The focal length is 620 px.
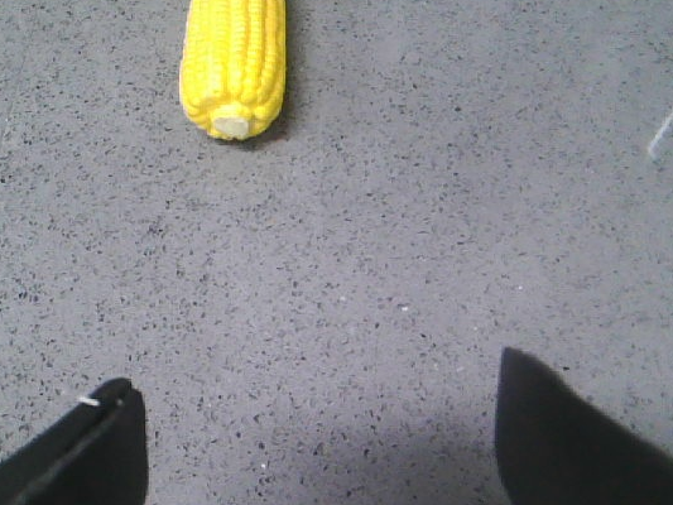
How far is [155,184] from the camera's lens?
307mm

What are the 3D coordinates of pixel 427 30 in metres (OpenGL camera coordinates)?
(0.053, 0.128, -0.364)

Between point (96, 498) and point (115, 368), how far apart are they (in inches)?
7.07

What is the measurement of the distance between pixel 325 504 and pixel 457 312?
0.099 m

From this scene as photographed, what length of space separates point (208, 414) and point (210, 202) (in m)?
0.104

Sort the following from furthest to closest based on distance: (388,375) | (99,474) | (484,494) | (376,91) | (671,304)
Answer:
1. (376,91)
2. (671,304)
3. (388,375)
4. (484,494)
5. (99,474)

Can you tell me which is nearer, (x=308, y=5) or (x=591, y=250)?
(x=591, y=250)

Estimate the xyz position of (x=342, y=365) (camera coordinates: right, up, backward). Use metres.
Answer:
(0.003, -0.048, -0.267)

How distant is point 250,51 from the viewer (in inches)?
11.59

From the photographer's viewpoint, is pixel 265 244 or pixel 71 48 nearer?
pixel 265 244

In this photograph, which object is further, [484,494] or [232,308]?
[232,308]

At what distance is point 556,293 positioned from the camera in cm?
28.7

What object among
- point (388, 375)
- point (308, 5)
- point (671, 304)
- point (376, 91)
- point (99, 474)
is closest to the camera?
point (99, 474)

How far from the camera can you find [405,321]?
0.277 m

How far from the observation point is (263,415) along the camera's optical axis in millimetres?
255

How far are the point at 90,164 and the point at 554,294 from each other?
23.3 centimetres

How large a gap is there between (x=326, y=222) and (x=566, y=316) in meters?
0.116

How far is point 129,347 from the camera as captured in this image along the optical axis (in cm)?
26.6

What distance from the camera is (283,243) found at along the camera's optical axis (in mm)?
294

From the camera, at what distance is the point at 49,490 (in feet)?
0.258

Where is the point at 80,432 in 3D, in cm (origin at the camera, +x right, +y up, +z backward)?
(-3.7, -2.6, -9.0)

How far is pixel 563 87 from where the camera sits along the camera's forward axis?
1.136ft

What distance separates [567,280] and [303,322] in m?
0.122
